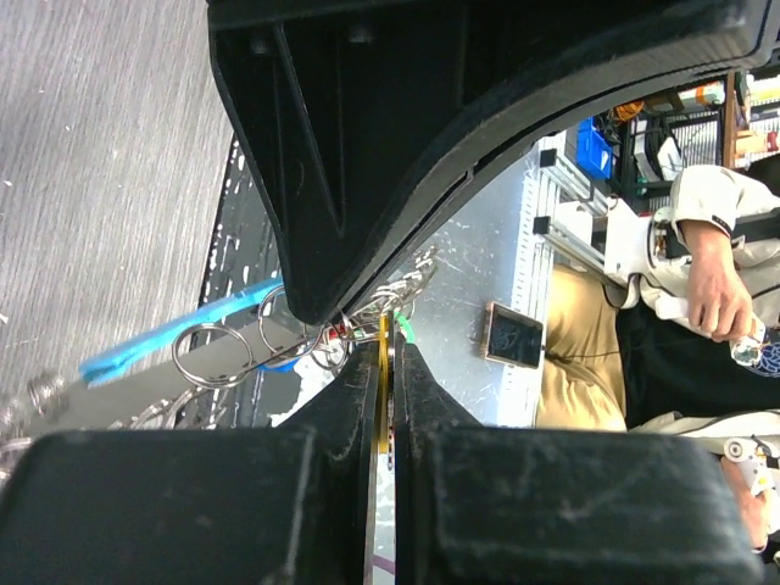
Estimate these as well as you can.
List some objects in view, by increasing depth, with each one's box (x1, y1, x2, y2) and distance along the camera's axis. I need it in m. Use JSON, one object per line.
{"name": "black smartphone", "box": [481, 302, 544, 368], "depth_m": 0.689}
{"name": "blue plastic bin", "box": [575, 117, 613, 180], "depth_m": 2.880}

